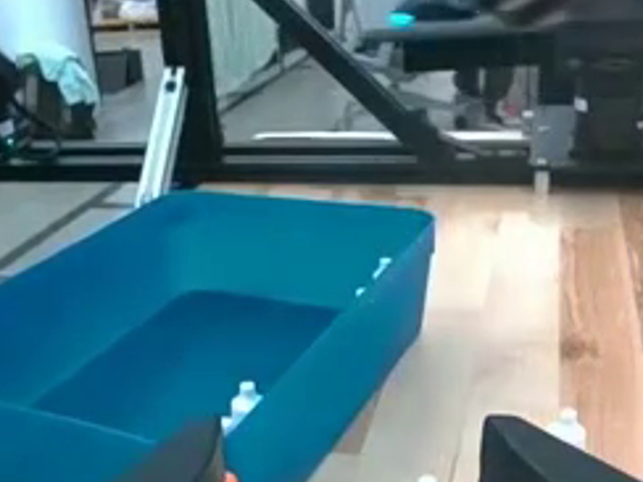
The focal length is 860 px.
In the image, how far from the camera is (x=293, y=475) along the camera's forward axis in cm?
35.9

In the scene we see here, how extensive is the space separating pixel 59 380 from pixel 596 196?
44.1 cm

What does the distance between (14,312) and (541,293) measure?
1.027ft

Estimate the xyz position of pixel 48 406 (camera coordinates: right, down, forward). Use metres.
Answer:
(-0.146, 0.089, 0.446)

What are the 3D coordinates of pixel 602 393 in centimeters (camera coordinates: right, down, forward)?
(13.9, 7.6, 42.9)

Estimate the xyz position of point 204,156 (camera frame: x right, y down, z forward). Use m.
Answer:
(-0.110, -0.077, 0.798)

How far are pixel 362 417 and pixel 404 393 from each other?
31 mm

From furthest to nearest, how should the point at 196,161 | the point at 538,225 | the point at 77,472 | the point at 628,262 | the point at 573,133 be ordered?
the point at 196,161
the point at 573,133
the point at 538,225
the point at 628,262
the point at 77,472

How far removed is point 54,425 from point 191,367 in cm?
16.9

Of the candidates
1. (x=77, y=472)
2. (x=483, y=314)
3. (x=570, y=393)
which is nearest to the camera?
(x=77, y=472)

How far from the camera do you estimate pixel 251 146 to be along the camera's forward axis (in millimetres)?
810

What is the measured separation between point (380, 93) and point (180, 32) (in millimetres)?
183

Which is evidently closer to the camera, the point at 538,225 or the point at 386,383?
the point at 386,383

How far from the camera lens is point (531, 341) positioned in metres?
0.486

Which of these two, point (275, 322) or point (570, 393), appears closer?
point (570, 393)

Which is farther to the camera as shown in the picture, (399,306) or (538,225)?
(538,225)

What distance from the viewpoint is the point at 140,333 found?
0.520 meters

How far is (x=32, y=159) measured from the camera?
2.783 feet

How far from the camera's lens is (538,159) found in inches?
28.02

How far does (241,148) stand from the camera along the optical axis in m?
0.806

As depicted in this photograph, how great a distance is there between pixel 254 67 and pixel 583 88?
0.989 feet

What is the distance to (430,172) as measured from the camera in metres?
0.743

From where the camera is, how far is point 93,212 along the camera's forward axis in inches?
29.23
